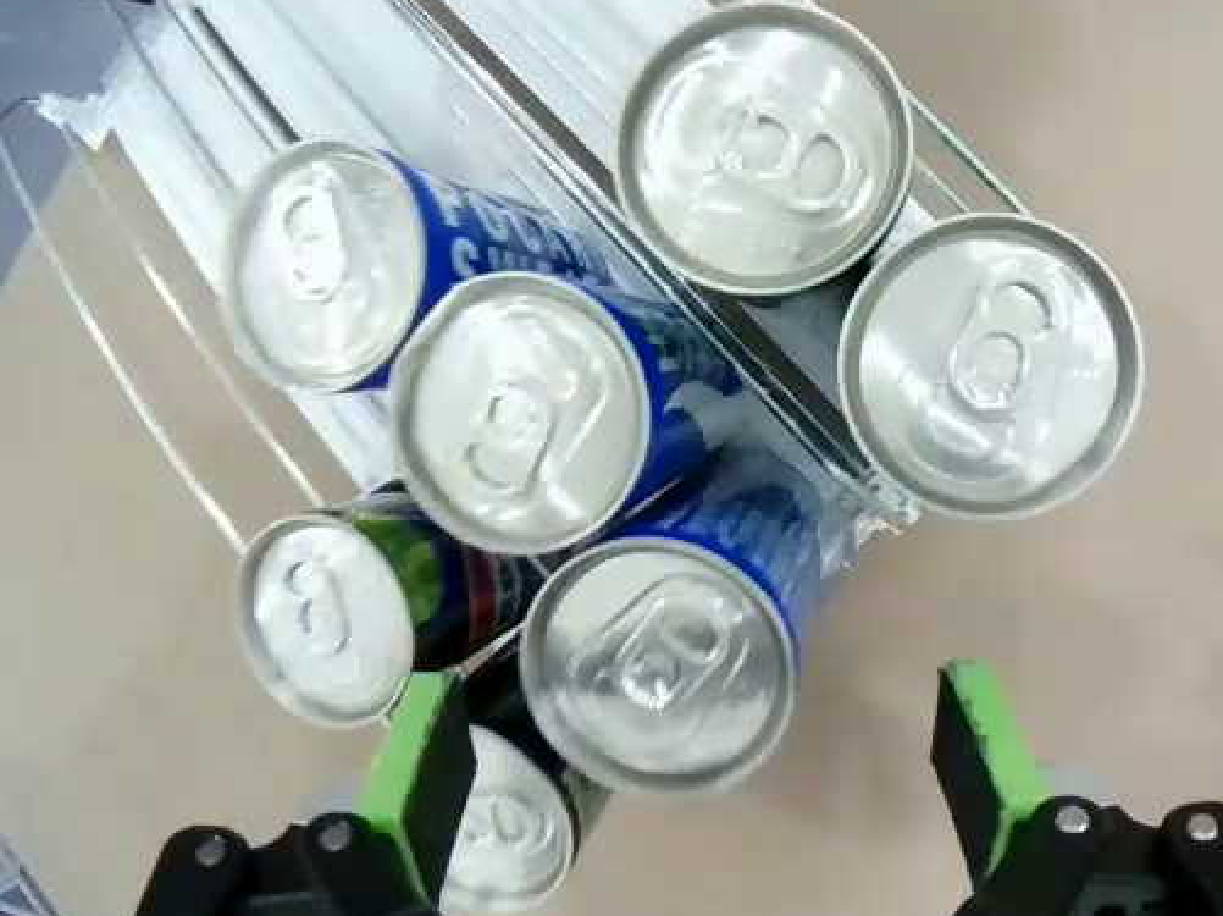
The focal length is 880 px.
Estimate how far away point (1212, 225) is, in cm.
26.1
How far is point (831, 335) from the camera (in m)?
0.28
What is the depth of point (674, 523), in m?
0.16
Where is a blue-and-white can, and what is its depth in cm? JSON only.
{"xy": [552, 401], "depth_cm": 15.5}
